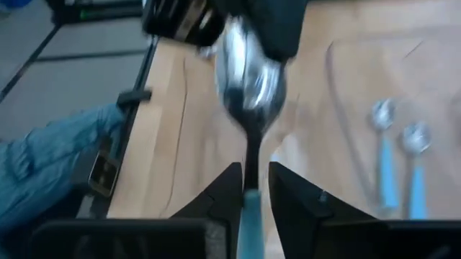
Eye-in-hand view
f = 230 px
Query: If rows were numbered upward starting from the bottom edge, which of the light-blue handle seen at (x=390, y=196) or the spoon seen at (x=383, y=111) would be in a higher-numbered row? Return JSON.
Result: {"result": "the spoon"}
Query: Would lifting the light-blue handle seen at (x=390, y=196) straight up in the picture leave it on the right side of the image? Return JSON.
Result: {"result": "yes"}
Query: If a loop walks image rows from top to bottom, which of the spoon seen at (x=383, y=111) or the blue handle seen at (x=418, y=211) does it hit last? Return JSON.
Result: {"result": "the blue handle"}
